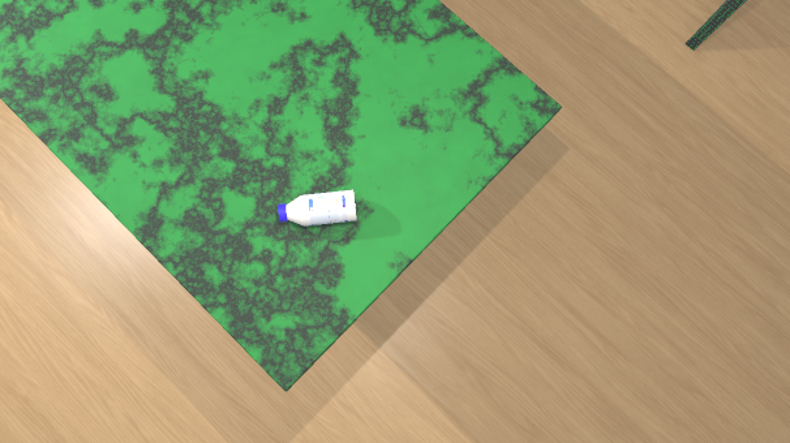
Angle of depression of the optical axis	77°
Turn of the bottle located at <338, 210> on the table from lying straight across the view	7°
